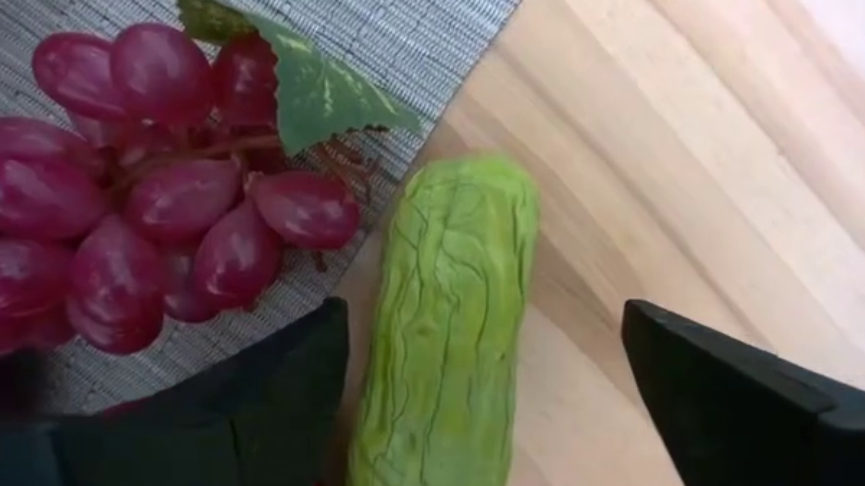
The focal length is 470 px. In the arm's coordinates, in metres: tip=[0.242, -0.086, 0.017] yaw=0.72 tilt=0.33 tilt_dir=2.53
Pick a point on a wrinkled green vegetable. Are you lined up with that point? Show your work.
Wrinkled green vegetable: at (446, 320)
Spot straight below the gripper: (494, 315)
Offset right in the picture ≈ -0.011 m
Offset up in the picture ≈ 0.000 m
Picture right, in the arm's axes = (cos(yaw), sin(yaw)) = (cos(0.72), sin(0.72)) = (0.752, 0.659)
Picture up, in the arm's axes = (-sin(yaw), cos(yaw)) = (-0.659, 0.752)
Move = offset right * picture right + offset up * picture up = -0.011 * (0.752, 0.659) + 0.000 * (-0.659, 0.752) = (-0.008, -0.007) m
New position = tip + move = (0.242, -0.086) + (-0.008, -0.007) = (0.234, -0.093) m
Distance to move = sqrt((-0.008)^2 + (-0.007)^2) = 0.011 m
Lined up (within 0.02 m)? 0.011 < 0.02, so yes
